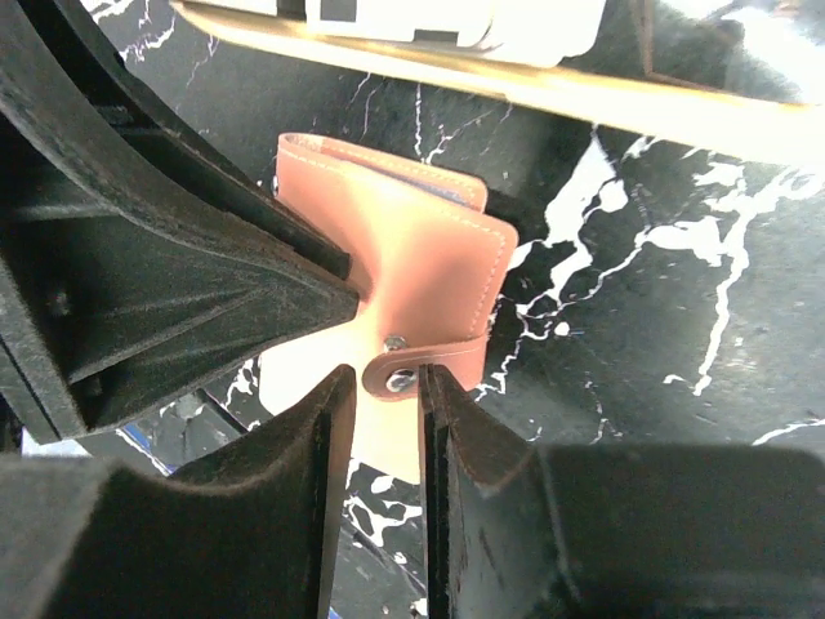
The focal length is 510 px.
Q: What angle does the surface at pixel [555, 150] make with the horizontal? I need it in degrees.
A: 0
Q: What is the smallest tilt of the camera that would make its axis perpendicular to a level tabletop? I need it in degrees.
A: 33
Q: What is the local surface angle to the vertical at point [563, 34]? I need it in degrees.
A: 76
